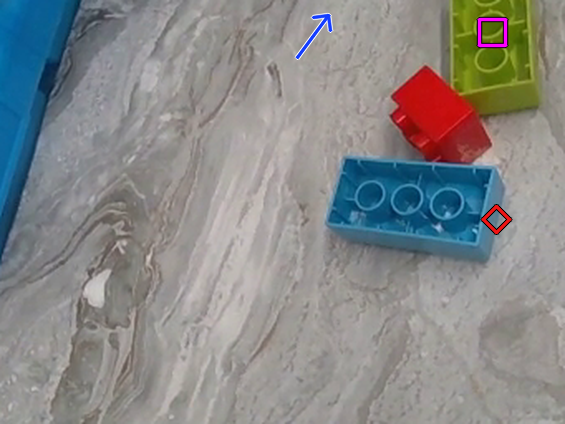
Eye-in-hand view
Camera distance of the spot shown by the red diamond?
Looking through the camera, the spot shown by the red diamond is about 254 millimetres away.
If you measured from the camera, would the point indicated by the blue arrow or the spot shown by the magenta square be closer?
Comparing how far the point indicated by the blue arrow and the spot shown by the magenta square are from the camera, the nearer is the spot shown by the magenta square.
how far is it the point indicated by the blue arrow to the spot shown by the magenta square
A string stretched from the point indicated by the blue arrow to the spot shown by the magenta square would measure 94 millimetres.
